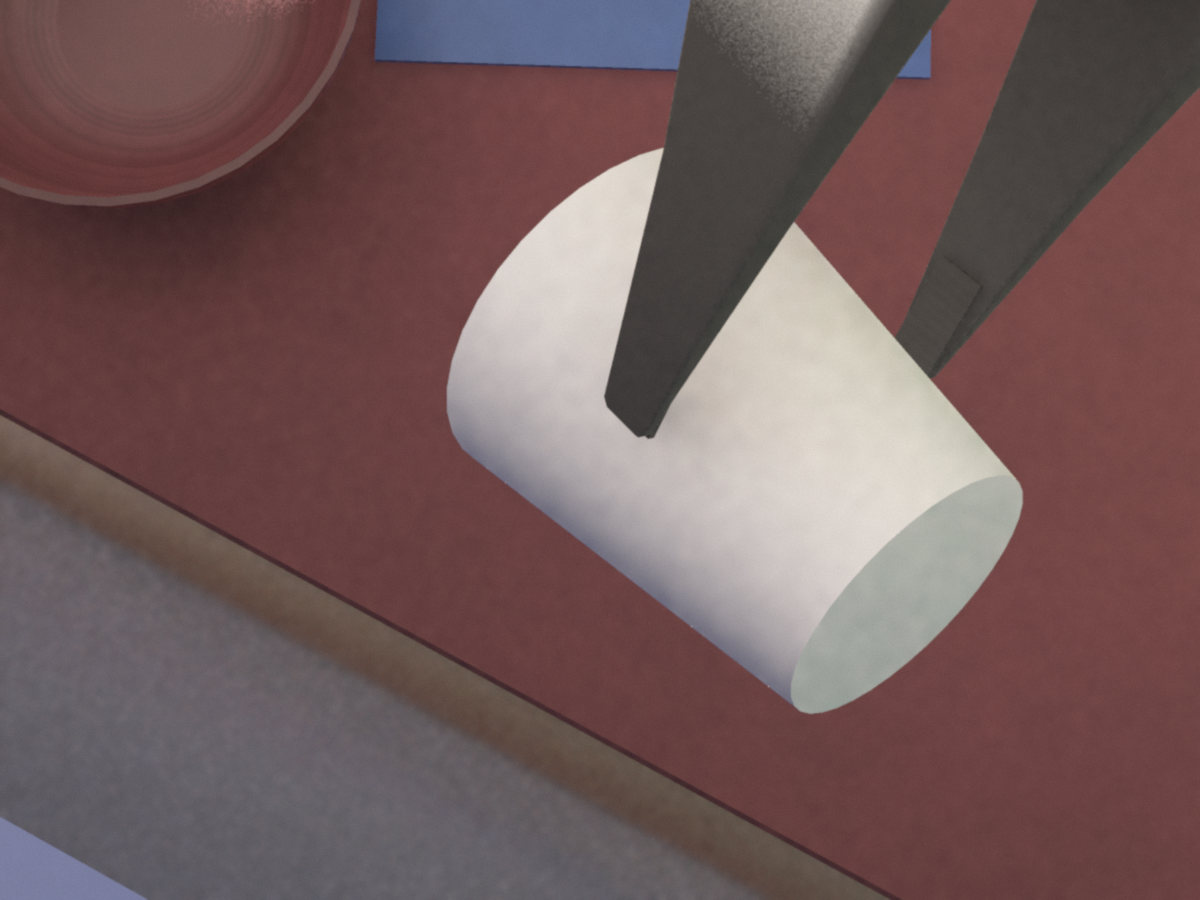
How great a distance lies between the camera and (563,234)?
354 millimetres

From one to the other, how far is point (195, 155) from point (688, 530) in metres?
0.342

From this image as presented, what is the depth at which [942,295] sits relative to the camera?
1.267 feet

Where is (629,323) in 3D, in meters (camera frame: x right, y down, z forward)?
(0.005, -0.023, 0.321)

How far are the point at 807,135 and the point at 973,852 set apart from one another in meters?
0.387

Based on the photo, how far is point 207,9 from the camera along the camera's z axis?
635 millimetres

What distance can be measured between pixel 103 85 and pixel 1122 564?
40.4 cm

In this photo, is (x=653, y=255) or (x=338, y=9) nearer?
(x=653, y=255)

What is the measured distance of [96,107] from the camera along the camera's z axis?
630 mm

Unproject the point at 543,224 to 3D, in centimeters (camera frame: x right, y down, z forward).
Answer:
(-1.2, -4.6, 35.5)

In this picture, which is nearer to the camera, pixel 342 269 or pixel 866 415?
pixel 866 415

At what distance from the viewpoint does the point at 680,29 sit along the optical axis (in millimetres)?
636

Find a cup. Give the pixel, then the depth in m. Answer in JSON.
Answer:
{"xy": [753, 463], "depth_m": 0.332}

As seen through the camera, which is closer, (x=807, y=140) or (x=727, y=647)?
(x=807, y=140)

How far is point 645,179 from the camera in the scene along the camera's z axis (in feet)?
1.178

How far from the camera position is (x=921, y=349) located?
392mm

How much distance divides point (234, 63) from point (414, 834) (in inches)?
15.21

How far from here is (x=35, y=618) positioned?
33.9 centimetres
